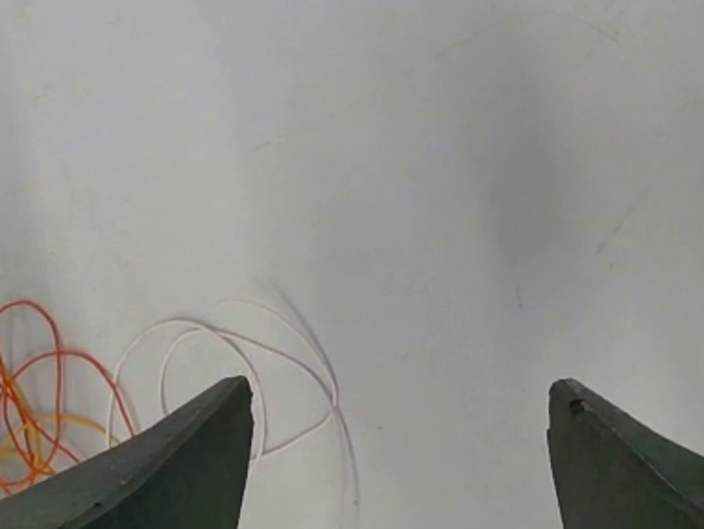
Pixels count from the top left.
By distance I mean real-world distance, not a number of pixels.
direct distance pixel (217, 123)–pixel (579, 130): 0.170 m
depth difference (pixel (217, 123) farther than pixel (529, 343)): 0.058 m
depth of pixel (531, 326): 0.298 m
pixel (531, 326) distance from pixel (459, 481): 0.077 m
depth of pixel (586, 111): 0.287 m
pixel (697, 365) camera distance: 0.272 m
pixel (579, 130) distance to camera: 0.288 m
depth at pixel (459, 481): 0.312 m
